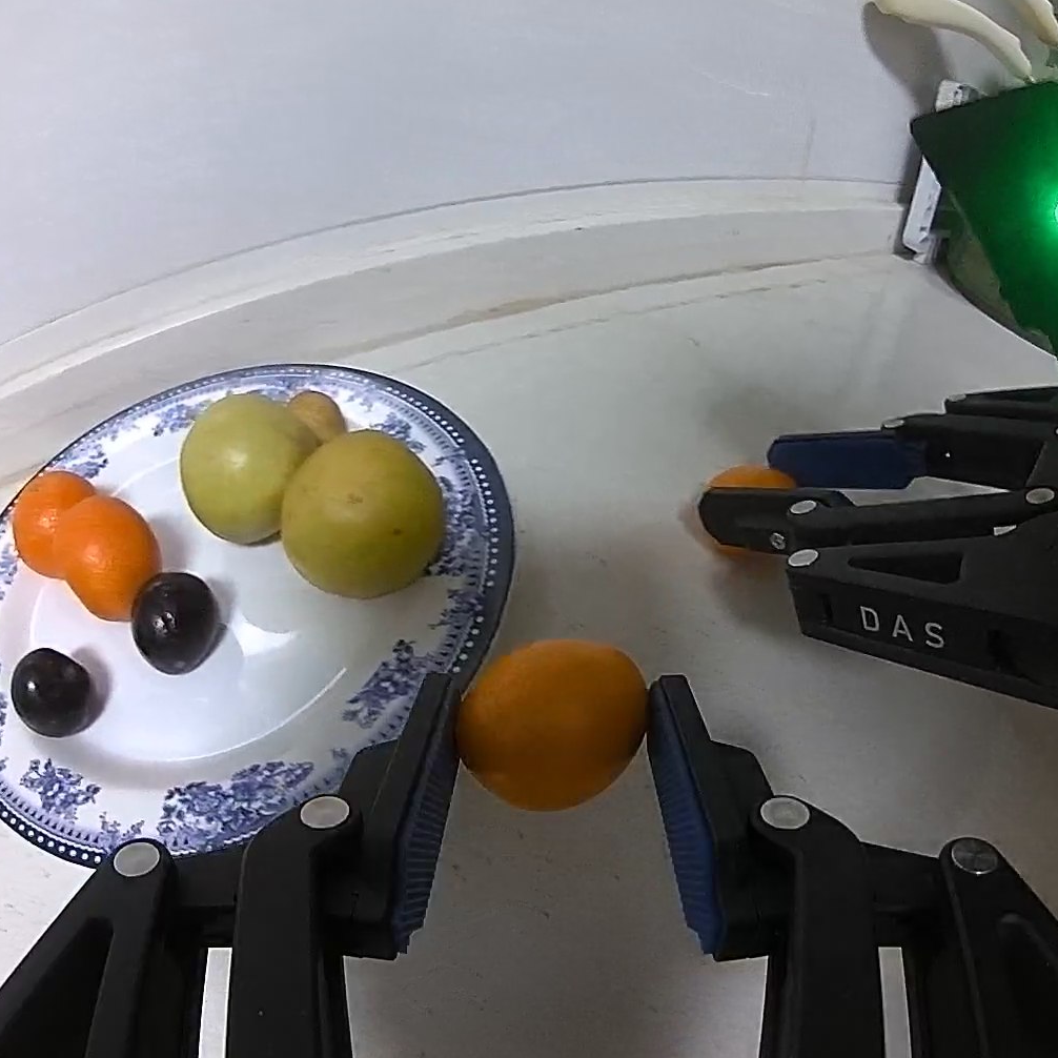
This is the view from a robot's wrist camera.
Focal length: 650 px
Q: To get to the yellow fruit near (x=364, y=509) in this view, which way must the blue-rimmed plate near (x=189, y=760) slide, left or right?
A: right
Q: So the gripper opens to 2 cm. Is the yellow fruit near (x=364, y=509) narrow enough for it? (yes/no)
A: no
Q: If the robot picked up the blue-rimmed plate near (x=189, y=760), which way would it have to carry it in the image to reach the yellow fruit near (x=364, y=509), down or up?
A: up
Q: Please say whether the yellow fruit near (x=364, y=509) appears left or right of the large orange near (x=48, y=494) in the photo.
A: right
Q: Judging by the image, which way, down or up, should the blue-rimmed plate near (x=189, y=760) go to reach the large orange near (x=48, y=494)?
A: up
